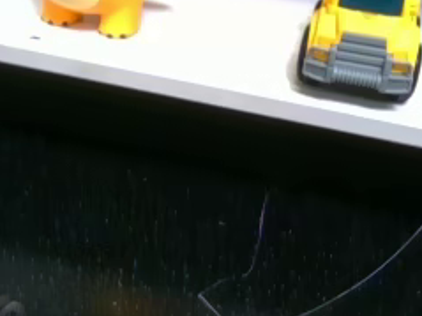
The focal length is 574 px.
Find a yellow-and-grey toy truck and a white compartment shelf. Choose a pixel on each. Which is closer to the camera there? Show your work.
Yellow-and-grey toy truck: at (371, 14), depth ≈ 28.8 cm
White compartment shelf: at (246, 43), depth ≈ 35.3 cm
Compare the depths: 28.8 < 35.3
Closer to the camera: yellow-and-grey toy truck
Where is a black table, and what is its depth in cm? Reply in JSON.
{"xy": [158, 253], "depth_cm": 33.1}
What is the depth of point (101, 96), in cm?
46.8
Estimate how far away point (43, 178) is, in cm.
37.5
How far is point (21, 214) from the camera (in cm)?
34.5
